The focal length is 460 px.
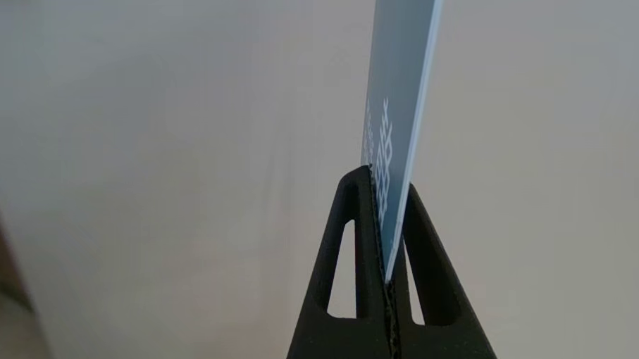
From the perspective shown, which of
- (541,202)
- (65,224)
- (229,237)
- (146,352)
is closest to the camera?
(541,202)

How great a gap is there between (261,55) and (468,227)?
6.69 inches

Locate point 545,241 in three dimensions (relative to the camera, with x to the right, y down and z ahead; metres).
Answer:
(0.140, 0.039, 0.276)

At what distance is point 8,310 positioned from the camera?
0.969 metres

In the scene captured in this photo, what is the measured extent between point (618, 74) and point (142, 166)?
34.0 centimetres

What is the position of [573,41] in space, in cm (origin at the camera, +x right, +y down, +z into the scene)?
(11.8, -6.4, 21.2)

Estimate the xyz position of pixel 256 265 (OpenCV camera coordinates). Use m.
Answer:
(-0.056, 0.076, 0.403)

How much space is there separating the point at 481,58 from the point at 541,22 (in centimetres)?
3.1

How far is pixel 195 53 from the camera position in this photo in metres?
0.301

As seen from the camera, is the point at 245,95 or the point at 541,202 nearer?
the point at 541,202

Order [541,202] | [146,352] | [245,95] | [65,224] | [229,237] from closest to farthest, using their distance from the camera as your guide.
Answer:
[541,202] → [245,95] → [229,237] → [65,224] → [146,352]

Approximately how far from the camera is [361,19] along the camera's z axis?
0.246 m

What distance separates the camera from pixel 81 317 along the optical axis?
24.38 inches

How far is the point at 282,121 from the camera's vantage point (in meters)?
0.304

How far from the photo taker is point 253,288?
42.5 centimetres

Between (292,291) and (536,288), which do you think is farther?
(292,291)

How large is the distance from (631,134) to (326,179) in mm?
179

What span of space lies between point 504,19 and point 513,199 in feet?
0.345

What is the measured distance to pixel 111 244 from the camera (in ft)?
1.574

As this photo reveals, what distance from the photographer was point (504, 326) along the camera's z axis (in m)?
0.328

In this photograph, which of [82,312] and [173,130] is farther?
[82,312]

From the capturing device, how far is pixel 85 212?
0.465 meters

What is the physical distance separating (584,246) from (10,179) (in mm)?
534
